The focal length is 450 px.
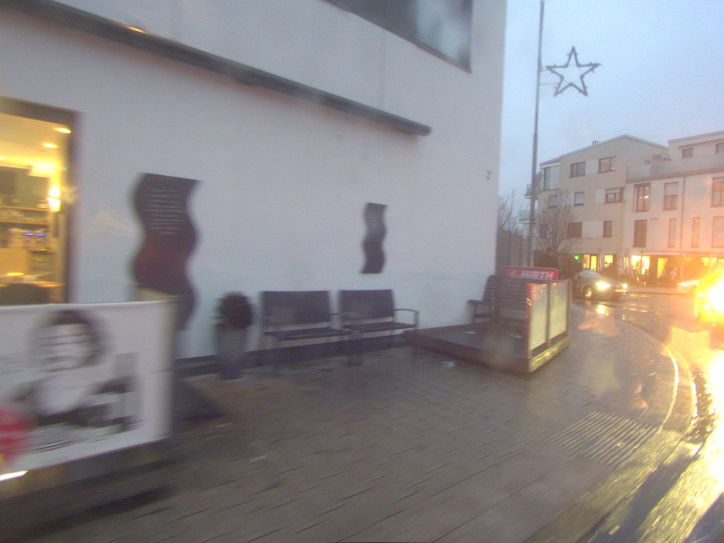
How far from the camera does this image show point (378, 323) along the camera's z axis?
6.65 meters

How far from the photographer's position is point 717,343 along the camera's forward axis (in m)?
8.27

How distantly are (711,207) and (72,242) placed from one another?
4451 cm

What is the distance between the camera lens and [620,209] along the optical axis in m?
42.0

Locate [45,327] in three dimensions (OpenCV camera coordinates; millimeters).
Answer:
(-1573, 270, 2302)

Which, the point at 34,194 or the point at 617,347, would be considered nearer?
the point at 34,194

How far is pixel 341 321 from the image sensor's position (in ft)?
20.9

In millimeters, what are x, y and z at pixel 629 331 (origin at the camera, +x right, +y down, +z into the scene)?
(5279, 1147, 8659)

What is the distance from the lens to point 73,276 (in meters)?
4.35

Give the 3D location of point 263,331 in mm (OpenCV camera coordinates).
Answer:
(-1198, 703, 5559)

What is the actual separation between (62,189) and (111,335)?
139 centimetres

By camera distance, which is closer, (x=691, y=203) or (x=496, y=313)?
(x=496, y=313)

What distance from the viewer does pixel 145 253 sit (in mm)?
4706

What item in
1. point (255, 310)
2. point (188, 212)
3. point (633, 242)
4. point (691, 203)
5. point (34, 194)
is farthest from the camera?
point (633, 242)

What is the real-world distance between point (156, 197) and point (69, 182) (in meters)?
0.75

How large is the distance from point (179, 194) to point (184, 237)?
436 mm

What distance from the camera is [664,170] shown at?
3913 cm

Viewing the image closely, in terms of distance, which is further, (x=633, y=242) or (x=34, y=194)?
(x=633, y=242)

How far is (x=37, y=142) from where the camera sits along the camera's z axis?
13.5 feet

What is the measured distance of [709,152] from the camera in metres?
37.0

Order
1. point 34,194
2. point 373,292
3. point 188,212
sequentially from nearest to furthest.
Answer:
point 34,194, point 188,212, point 373,292

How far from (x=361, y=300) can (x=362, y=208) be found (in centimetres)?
127

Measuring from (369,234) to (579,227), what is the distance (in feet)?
131
